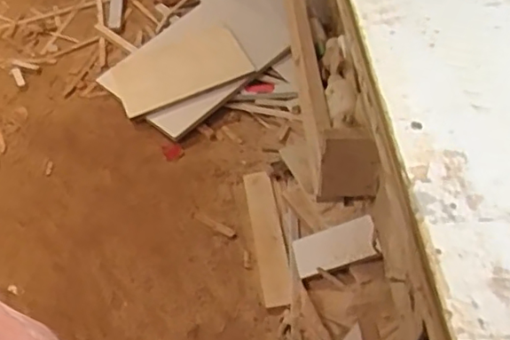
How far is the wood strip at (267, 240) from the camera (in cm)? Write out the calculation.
Edge pixels: (255, 172), (280, 307)
True size: about 29.6 cm
Size in the image = sqrt((280 - 255)^2 + (307 - 172)^2) = 137 px
Focal length: about 600 px
Depth = focal length * true size / size in the image = 600 * 29.6 / 137 = 129.6 cm
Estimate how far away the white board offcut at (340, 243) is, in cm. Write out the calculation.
Edge pixels: (293, 260), (375, 234)
True size: about 16.9 cm
Size in the image = sqrt((375 - 293)^2 + (260 - 234)^2) = 86 px
Depth = focal length * true size / size in the image = 600 * 16.9 / 86 = 117.9 cm
